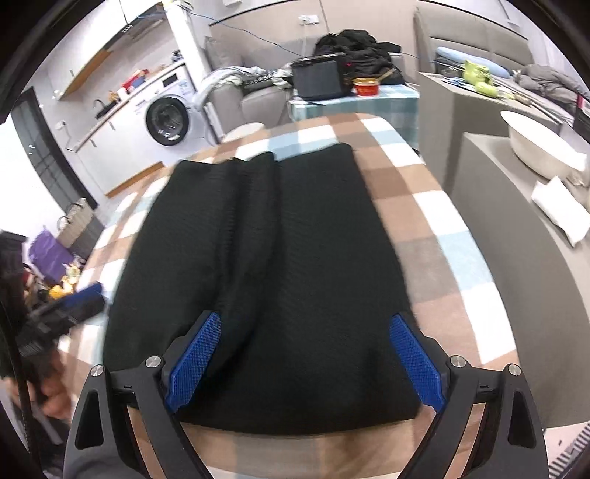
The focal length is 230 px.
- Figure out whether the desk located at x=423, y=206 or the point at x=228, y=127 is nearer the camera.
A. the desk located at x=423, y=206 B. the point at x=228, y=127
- A.
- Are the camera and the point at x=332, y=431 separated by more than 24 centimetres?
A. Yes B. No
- B.
